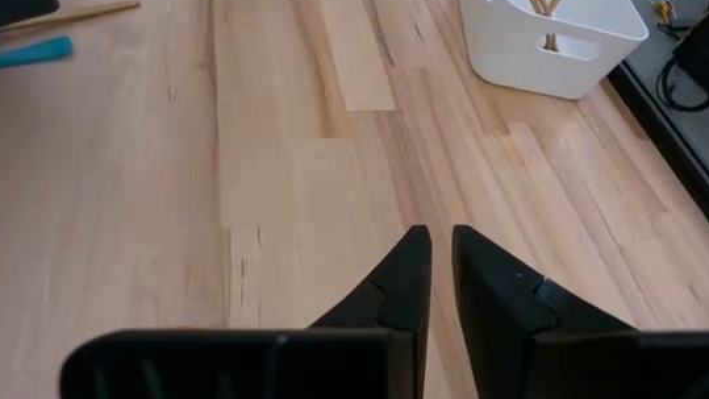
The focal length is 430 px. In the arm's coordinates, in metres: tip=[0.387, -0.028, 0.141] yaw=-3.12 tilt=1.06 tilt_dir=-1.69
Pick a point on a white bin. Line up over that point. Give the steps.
White bin: pixel (588, 30)
Going straight down, the gripper lands at: (355, 378)
Error right in the picture ≈ 0.156 m
Error up in the picture ≈ 0.249 m
Picture right, in the arm's axes = (cos(yaw), sin(yaw)) = (cos(-3.12), sin(-3.12)) = (-1.000, -0.022)
Picture up, in the arm's axes = (-sin(yaw), cos(yaw)) = (0.022, -1.000)
Move = error right × picture right + error up × picture up = 0.156 × (-1.000, -0.022) + 0.249 × (0.022, -1.000) = (-0.151, -0.252) m
Goal = tip + move = (0.387, -0.028) + (-0.151, -0.252) = (0.236, -0.280) m
Distance to move = √((-0.151)² + (-0.252)²) = 0.294 m
Already lined up (within 0.02 m)? 0.294 ≥ 0.02, so no
